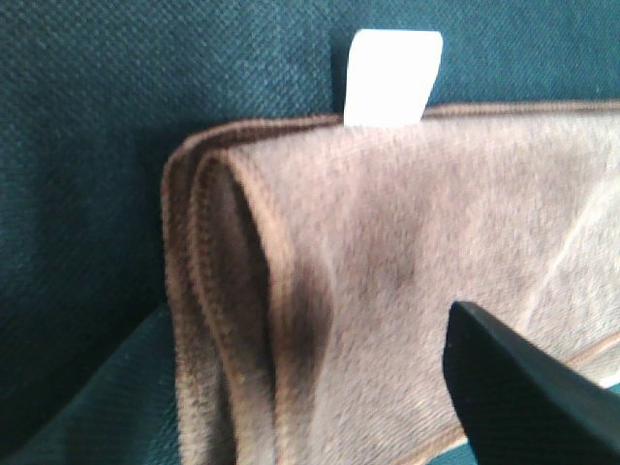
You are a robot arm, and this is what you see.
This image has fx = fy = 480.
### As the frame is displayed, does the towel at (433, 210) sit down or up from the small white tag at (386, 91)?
down

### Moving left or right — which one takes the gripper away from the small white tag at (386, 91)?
left

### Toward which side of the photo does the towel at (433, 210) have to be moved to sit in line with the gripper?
left

